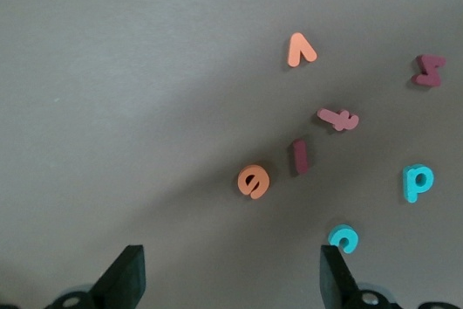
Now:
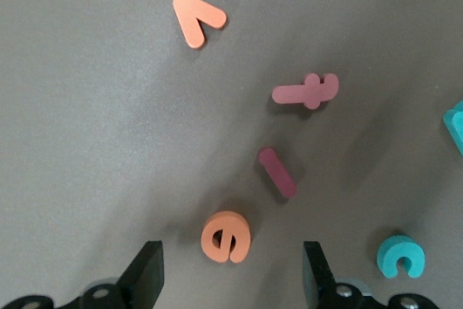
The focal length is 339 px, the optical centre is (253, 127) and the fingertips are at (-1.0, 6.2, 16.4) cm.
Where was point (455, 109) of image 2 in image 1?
[412, 167]
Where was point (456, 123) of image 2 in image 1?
[409, 175]
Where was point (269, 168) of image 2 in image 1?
[297, 153]
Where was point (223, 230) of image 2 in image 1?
[255, 176]
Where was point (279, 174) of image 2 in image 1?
[301, 158]
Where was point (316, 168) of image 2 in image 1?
[321, 165]
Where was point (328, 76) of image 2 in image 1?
[354, 116]
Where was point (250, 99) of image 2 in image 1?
[304, 108]
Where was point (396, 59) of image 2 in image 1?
[393, 124]
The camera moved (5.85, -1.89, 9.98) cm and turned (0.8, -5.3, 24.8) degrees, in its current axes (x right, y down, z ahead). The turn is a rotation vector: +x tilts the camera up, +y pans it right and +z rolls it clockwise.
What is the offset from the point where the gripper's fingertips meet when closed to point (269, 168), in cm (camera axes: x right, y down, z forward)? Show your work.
Match in image 1: (297, 153)
Lens distortion: small
With the camera's turn undone = (297, 153) rotated by (-0.8, 5.3, -24.8) degrees = (336, 130)
Parallax in x = 336 - 269 = 67 px
Pixels from centre = 336 - 253 = 83 px
Depth = (focal length × move right - pixels from centre × move ahead) / parallax = (339 × 5.85 - 83 × 9.98) / 67 = (1983.15 - 828.34) / 67 = 1154.81 / 67 = 17.2 cm
Right of the camera = (x - centre x) × depth / focal length = (269 - 253) × 17.2 / 339 = 0.8 cm
Down from the camera = (y - centre y) × depth / focal length = (168 - 127) × 17.2 / 339 = 2.1 cm
From the fingertips = (right, down, depth) - fingertips = (0.8, 2.1, 17.2) - (-1.0, 6.2, 16.4) = (1.8, -4.1, 0.8) cm
Between the fingers? no
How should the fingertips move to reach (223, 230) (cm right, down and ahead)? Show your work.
Match in image 1: (255, 176)
Lens distortion: small
With the camera's turn undone = (255, 176) rotated by (-0.8, 5.3, -24.8) degrees = (307, 169)
Parallax in x = 307 - 223 = 84 px
Pixels from centre = 307 - 253 = 54 px
Depth = (focal length × move right - pixels from centre × move ahead) / parallax = (339 × 5.85 - 54 × 9.98) / 84 = (1983.15 - 538.92) / 84 = 1444.23 / 84 = 17.2 cm
Right of the camera = (x - centre x) × depth / focal length = (223 - 253) × 17.2 / 339 = -1.5 cm
Down from the camera = (y - centre y) × depth / focal length = (230 - 127) × 17.2 / 339 = 5.2 cm
From the fingertips = (right, down, depth) - fingertips = (-1.5, 5.2, 17.2) - (-1.0, 6.2, 16.4) = (-0.5, -1.0, 0.8) cm
Between the fingers? maybe
